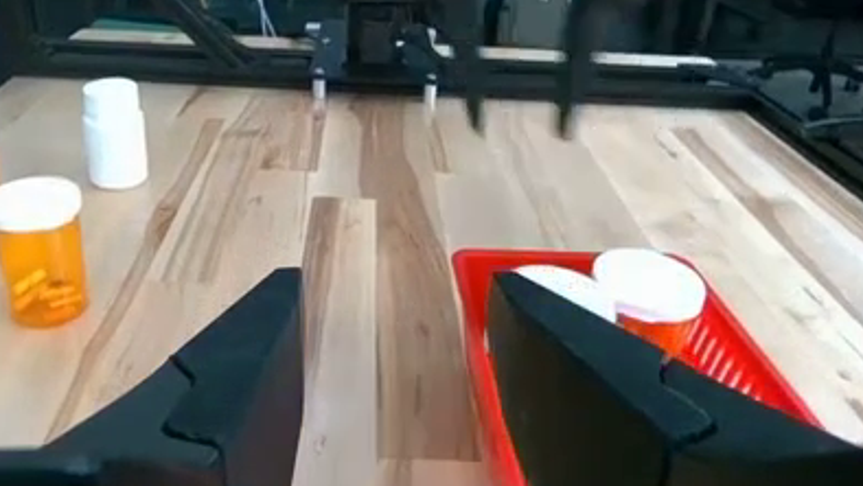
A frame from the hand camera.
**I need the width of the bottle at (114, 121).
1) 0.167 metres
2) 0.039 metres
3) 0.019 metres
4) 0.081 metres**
2)

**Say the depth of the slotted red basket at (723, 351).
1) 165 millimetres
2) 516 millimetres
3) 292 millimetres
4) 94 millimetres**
3)

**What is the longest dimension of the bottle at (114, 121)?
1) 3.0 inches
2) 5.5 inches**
1)

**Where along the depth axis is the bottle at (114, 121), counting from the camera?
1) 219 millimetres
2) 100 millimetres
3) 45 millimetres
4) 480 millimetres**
4)

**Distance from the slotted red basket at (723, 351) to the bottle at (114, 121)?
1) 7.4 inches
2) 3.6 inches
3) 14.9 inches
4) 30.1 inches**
3)

